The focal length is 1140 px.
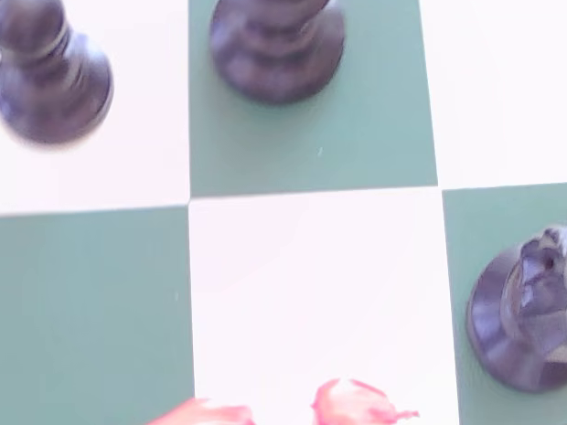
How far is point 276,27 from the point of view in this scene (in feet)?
0.510

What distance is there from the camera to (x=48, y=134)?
0.166m

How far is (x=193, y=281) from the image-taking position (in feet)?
0.535

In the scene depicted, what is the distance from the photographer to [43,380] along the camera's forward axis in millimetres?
158

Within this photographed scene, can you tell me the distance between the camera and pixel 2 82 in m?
0.161

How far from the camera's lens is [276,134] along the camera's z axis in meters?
0.169

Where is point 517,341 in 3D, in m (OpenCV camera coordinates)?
(0.033, 0.018, 0.154)

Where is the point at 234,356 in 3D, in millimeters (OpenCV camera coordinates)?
(-7, 21, 160)

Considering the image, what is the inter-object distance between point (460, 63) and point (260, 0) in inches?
1.49

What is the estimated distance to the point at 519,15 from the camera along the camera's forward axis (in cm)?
17.6

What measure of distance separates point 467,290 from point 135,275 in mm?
48

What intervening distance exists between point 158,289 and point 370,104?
43 mm

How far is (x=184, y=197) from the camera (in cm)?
16.6

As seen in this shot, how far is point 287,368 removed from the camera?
16.0 centimetres

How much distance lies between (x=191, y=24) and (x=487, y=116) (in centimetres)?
4.8

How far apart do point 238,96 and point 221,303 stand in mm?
32

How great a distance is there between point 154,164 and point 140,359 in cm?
2.9

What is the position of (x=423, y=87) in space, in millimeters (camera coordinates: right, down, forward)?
(22, -19, 172)
